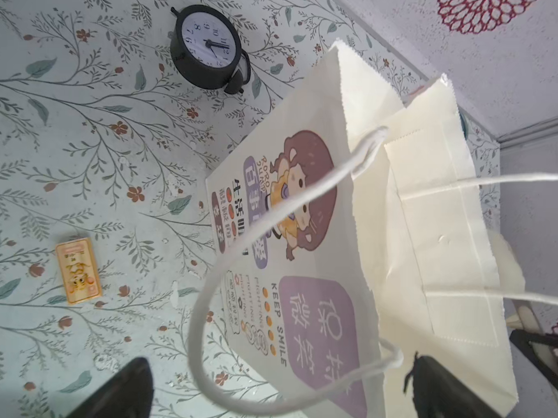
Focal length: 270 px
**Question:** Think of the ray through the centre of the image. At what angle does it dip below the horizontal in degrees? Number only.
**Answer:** 60

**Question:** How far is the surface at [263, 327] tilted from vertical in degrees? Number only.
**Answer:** 0

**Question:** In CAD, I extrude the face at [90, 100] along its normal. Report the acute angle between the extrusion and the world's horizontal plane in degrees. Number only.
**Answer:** 90

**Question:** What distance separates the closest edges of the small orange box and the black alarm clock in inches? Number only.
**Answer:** 8.5

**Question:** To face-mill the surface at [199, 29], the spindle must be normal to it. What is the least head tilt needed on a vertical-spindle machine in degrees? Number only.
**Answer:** 9

